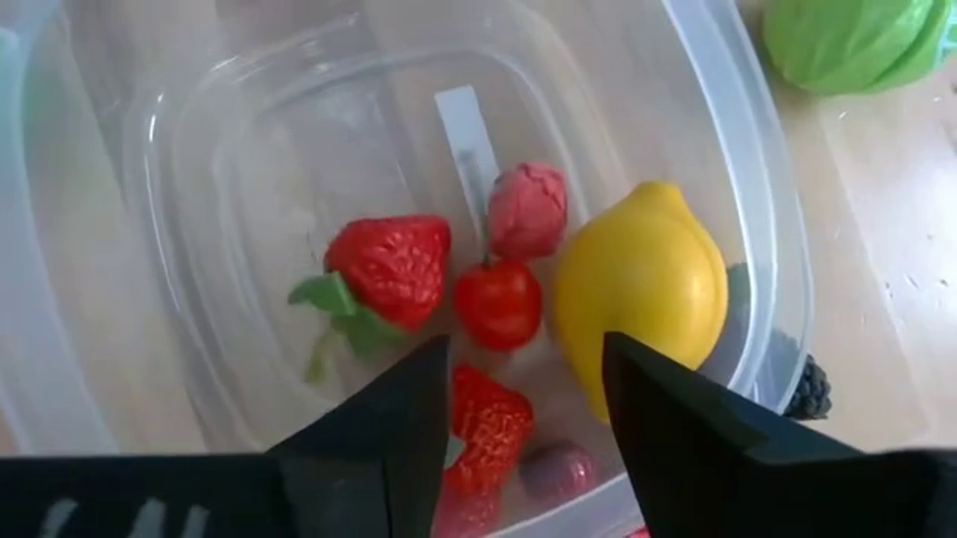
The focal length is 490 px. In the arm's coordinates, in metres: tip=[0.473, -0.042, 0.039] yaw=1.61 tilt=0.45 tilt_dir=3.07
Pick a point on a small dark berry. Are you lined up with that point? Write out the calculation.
Small dark berry: at (809, 390)
Where the gripper would land: (523, 348)
Offset right in the image ≈ 0.086 m
Offset up in the image ≈ -0.013 m
Image right, in the arm's axes = (cos(yaw), sin(yaw)) = (cos(1.61), sin(1.61)) = (-0.039, 0.999)
Image up, in the arm's axes = (-sin(yaw), cos(yaw)) = (-0.999, -0.039)
Move = offset right * image right + offset up * image up = 0.086 * (-0.039, 0.999) + (-0.013) * (-0.999, -0.039) = (0.010, 0.086) m
Goal = tip + move = (0.473, -0.042) + (0.010, 0.086) = (0.483, 0.044) m
Length of the move = sqrt(0.010^2 + 0.086^2) = 0.087 m
Lined up (within 0.02 m)? 0.087 >= 0.02, so no
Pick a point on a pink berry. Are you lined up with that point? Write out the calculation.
Pink berry: at (527, 209)
Where the gripper would land: (523, 348)
Offset right in the image ≈ 0.000 m
Offset up in the image ≈ 0.036 m
Image right, in the arm's axes = (cos(yaw), sin(yaw)) = (cos(1.61), sin(1.61)) = (-0.039, 0.999)
Image up, in the arm's axes = (-sin(yaw), cos(yaw)) = (-0.999, -0.039)
Move = offset right * image right + offset up * image up = 0.000 * (-0.039, 0.999) + 0.036 * (-0.999, -0.039) = (-0.036, -0.001) m
Goal = tip + move = (0.473, -0.042) + (-0.036, -0.001) = (0.437, -0.043) m
Length of the move = sqrt((-0.036)^2 + (-0.001)^2) = 0.036 m
Lined up (within 0.02 m)? 0.036 >= 0.02, so no
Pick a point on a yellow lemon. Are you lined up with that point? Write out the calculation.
Yellow lemon: at (636, 292)
Where the gripper would land: (523, 348)
Offset right in the image ≈ 0.024 m
Offset up in the image ≈ 0.014 m
Image right, in the arm's axes = (cos(yaw), sin(yaw)) = (cos(1.61), sin(1.61)) = (-0.039, 0.999)
Image up, in the arm's axes = (-sin(yaw), cos(yaw)) = (-0.999, -0.039)
Move = offset right * image right + offset up * image up = 0.024 * (-0.039, 0.999) + 0.014 * (-0.999, -0.039) = (-0.015, 0.023) m
Goal = tip + move = (0.473, -0.042) + (-0.015, 0.023) = (0.458, -0.019) m
Length of the move = sqrt((-0.015)^2 + 0.023^2) = 0.027 m
Lined up (within 0.02 m)? 0.027 >= 0.02, so no
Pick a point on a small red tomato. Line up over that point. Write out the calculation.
Small red tomato: at (498, 304)
Where the gripper would land: (523, 348)
Offset right in the image ≈ -0.007 m
Offset up in the image ≈ 0.011 m
Image right, in the arm's axes = (cos(yaw), sin(yaw)) = (cos(1.61), sin(1.61)) = (-0.039, 0.999)
Image up, in the arm's axes = (-sin(yaw), cos(yaw)) = (-0.999, -0.039)
Move = offset right * image right + offset up * image up = -0.007 * (-0.039, 0.999) + 0.011 * (-0.999, -0.039) = (-0.011, -0.007) m
Goal = tip + move = (0.473, -0.042) + (-0.011, -0.007) = (0.462, -0.049) m
Length of the move = sqrt((-0.011)^2 + (-0.007)^2) = 0.013 m
Lined up before the move (within 0.02 m)? 0.013 < 0.02, so yes
